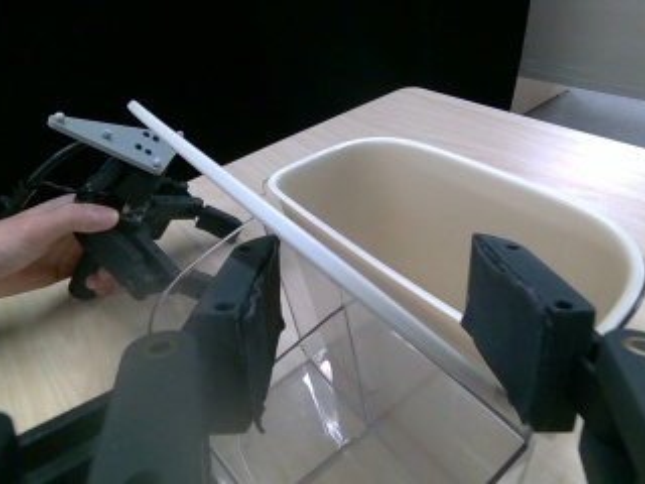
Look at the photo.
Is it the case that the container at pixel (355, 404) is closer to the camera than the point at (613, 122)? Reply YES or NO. YES.
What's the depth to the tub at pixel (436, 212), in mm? 229 mm.
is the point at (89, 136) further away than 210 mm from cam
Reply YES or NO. YES.
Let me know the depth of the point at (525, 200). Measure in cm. 18 cm.
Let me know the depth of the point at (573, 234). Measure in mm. 166 mm.
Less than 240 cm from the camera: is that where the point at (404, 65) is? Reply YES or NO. YES.
